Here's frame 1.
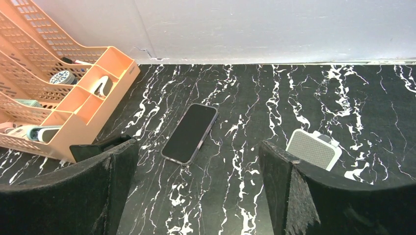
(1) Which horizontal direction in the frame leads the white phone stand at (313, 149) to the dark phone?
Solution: left
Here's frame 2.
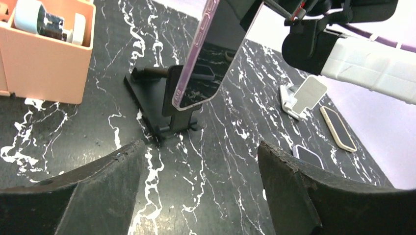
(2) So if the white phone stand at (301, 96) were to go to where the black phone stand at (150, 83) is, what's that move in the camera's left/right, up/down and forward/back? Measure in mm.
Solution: left: 321 mm / up: 3 mm / back: 175 mm
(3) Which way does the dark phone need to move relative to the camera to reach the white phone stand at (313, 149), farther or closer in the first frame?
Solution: closer
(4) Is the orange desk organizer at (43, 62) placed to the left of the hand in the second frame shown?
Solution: yes
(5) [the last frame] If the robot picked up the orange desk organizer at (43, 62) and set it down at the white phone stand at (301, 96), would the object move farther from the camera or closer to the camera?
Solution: farther
